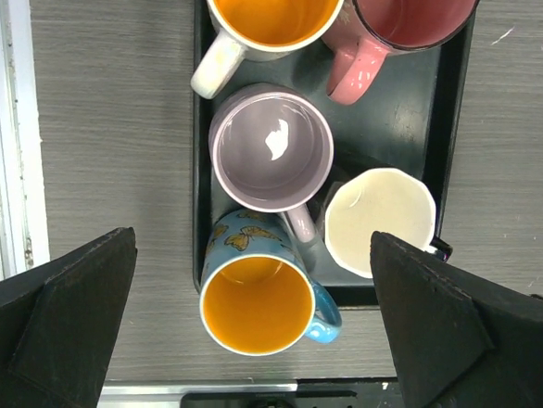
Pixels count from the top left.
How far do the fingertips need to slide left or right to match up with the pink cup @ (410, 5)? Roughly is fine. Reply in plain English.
Should be 5in right.
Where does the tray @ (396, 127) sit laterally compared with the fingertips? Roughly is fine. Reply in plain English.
Probably 5in right.
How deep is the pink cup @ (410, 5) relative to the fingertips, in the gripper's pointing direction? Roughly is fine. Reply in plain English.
Roughly 10in ahead of the tips.
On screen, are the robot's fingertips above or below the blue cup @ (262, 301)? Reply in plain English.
The robot's fingertips appear above the blue cup @ (262, 301) in the picture.
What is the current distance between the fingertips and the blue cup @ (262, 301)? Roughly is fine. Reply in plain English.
It measures 8in.
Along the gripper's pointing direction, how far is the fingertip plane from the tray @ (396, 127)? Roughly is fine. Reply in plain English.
Roughly 8in.
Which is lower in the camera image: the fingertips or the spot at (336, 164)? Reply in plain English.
The fingertips are lower in the camera image.
